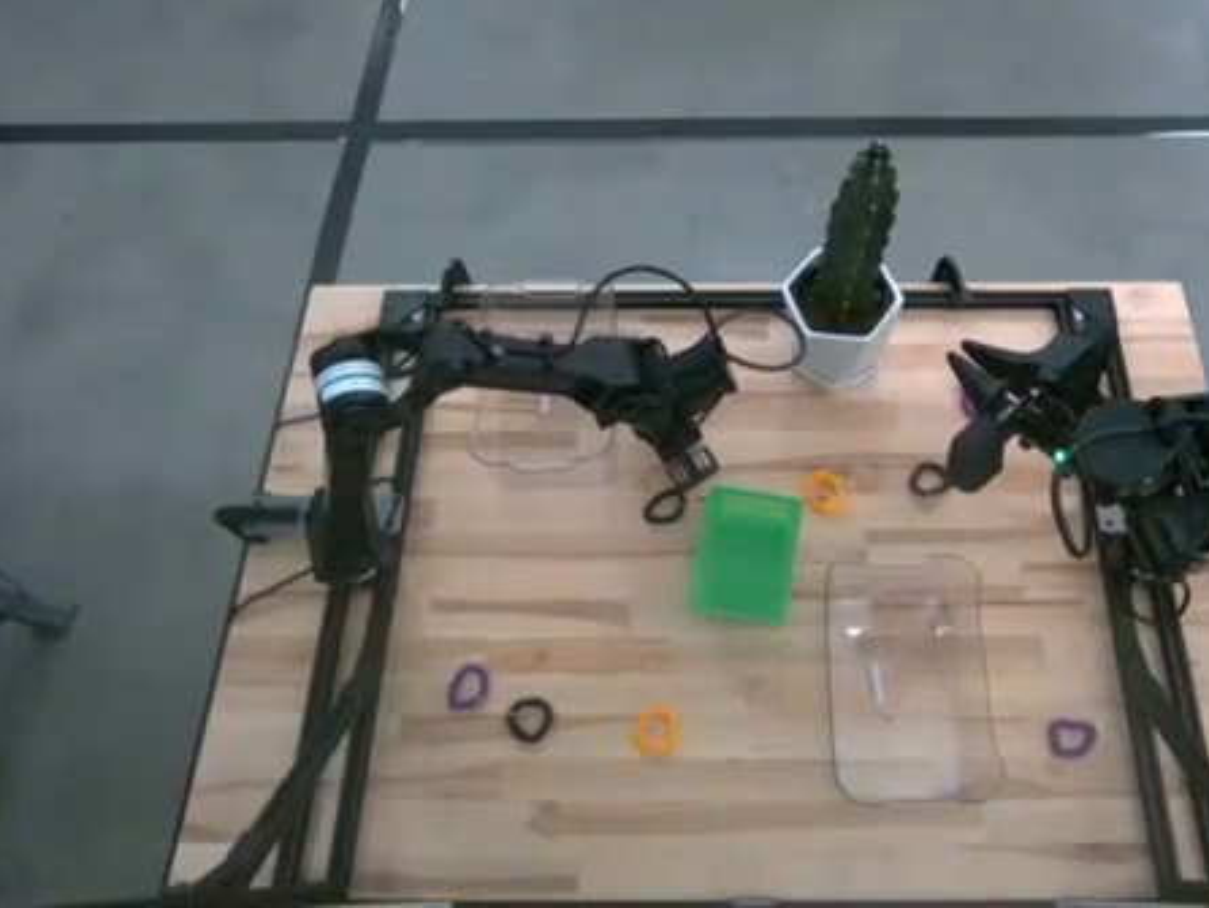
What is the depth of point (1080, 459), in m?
0.683
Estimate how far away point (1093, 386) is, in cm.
68.0
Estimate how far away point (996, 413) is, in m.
0.717
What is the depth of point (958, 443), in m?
0.687
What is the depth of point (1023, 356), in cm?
74.6
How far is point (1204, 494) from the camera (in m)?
0.631
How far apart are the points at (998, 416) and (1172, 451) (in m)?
0.156
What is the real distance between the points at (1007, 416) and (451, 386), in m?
0.470
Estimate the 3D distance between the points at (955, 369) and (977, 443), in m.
0.104
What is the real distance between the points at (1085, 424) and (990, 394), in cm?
7.6
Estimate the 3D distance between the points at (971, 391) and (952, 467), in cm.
8.2
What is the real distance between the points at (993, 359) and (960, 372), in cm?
3.2
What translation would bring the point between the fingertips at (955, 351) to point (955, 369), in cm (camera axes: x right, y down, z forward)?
-0.3, 1.8, -1.3
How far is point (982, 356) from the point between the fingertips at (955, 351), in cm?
2.5
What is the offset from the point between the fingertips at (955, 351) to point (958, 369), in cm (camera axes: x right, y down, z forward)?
-0.2, 1.8, -1.8
